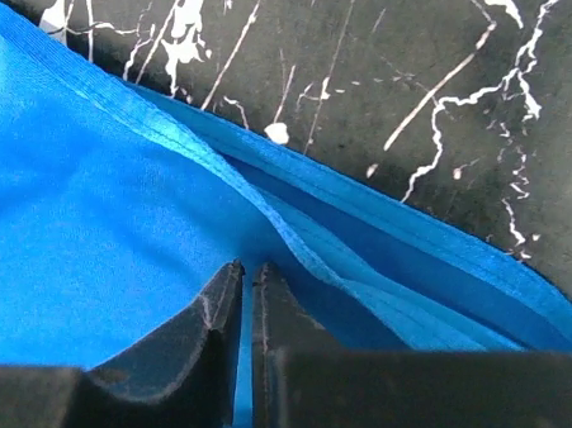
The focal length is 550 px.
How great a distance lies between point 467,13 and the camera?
11.9 cm

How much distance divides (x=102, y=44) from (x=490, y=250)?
12.0 cm

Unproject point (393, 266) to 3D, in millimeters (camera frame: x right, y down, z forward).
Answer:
(26, 13, 133)

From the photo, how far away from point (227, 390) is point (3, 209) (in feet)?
0.360

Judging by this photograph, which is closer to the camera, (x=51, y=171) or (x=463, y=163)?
(x=463, y=163)

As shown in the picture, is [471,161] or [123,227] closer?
[471,161]

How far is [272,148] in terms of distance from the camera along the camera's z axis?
141 millimetres

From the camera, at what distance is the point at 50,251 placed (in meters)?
0.182

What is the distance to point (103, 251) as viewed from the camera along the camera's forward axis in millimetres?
173

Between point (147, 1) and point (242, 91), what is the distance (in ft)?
0.124

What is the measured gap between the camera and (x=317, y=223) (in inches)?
5.47

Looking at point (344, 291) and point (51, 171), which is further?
point (51, 171)

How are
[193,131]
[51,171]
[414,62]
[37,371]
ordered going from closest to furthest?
[37,371]
[414,62]
[193,131]
[51,171]

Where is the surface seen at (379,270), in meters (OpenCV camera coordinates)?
(0.023, 0.014, 0.135)

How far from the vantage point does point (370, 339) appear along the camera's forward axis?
13.6 cm

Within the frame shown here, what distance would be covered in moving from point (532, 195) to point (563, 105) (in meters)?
0.020

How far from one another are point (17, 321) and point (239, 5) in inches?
5.47

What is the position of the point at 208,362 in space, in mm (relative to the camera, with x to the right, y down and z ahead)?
(-13, 25, 92)

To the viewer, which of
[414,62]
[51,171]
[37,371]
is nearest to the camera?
[37,371]

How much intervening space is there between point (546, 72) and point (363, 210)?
50 millimetres

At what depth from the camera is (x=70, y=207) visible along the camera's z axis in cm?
17.3

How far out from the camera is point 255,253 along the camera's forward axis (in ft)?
0.484

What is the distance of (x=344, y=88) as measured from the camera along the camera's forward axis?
0.134 metres
